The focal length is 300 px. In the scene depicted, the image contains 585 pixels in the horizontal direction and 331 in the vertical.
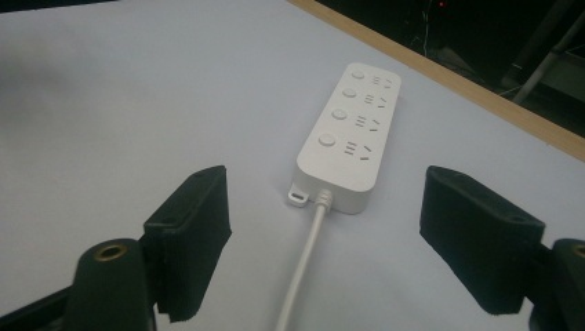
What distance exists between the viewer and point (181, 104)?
1.076ft

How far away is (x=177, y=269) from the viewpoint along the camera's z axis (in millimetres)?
67

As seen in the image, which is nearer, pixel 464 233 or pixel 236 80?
pixel 464 233

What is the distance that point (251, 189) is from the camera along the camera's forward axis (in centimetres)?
26.0

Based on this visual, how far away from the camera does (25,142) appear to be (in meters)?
0.27

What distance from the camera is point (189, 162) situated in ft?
0.90

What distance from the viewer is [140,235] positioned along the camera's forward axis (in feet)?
0.72

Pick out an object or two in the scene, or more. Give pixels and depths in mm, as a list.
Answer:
- strip (351,139): 270 mm

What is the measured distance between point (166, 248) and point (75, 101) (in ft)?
1.07

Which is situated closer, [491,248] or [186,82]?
[491,248]

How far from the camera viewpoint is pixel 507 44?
54.03 inches

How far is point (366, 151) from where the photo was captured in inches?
10.30

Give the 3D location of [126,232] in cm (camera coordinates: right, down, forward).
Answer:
(-12.2, 4.9, 22.0)

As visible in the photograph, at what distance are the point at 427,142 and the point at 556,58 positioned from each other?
4.572 feet

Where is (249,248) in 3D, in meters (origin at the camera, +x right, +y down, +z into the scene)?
(-0.031, 0.061, 0.223)

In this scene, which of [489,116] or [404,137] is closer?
[404,137]

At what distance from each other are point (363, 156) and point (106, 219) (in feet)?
0.69

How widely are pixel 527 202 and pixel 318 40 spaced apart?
0.35 m
